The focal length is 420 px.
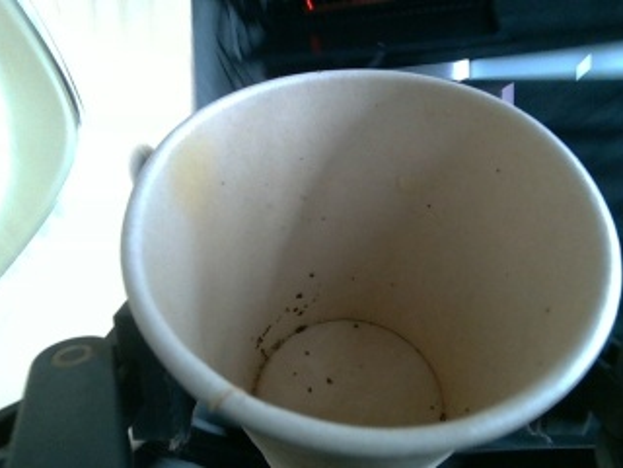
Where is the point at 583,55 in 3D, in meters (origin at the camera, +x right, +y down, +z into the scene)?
(1.019, -0.669, 1.586)

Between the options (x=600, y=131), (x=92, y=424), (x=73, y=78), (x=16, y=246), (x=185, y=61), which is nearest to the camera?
(x=92, y=424)

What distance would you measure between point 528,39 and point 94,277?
5.867 ft

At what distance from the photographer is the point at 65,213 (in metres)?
0.32

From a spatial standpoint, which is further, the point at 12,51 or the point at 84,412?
the point at 12,51

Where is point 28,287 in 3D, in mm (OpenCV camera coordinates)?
(-201, 38, 296)

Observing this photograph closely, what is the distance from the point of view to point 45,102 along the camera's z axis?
16.8 centimetres

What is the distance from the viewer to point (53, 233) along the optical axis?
31.5 centimetres

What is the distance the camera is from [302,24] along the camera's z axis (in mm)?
1955

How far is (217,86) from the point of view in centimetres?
182.0

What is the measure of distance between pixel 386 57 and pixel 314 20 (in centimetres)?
50.1

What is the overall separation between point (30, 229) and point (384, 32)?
184.6 centimetres

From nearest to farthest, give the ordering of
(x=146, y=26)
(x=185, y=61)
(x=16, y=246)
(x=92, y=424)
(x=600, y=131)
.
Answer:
(x=92, y=424) < (x=16, y=246) < (x=146, y=26) < (x=185, y=61) < (x=600, y=131)

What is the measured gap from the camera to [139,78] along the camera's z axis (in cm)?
39.7

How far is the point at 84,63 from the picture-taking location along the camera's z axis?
33.5cm

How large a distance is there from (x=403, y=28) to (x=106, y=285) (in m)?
1.72

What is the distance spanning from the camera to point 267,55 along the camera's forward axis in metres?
1.89

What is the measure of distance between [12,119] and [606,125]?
75.04 inches

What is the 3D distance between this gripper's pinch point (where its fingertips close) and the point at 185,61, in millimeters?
435

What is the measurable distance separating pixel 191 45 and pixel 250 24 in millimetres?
1678

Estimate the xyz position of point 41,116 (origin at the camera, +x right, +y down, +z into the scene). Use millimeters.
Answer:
(-110, -48, 170)

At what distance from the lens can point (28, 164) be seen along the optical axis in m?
0.17

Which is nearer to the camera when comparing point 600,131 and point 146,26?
point 146,26

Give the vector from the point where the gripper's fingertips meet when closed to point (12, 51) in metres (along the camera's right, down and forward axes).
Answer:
(-0.121, -0.075, 0.045)

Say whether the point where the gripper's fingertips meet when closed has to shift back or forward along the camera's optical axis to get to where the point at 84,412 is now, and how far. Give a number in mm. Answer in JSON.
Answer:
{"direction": "back", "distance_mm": 58}

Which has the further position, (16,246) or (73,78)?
(73,78)

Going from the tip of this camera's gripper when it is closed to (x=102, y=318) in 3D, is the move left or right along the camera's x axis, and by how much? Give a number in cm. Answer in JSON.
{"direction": "left", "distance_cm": 19.1}
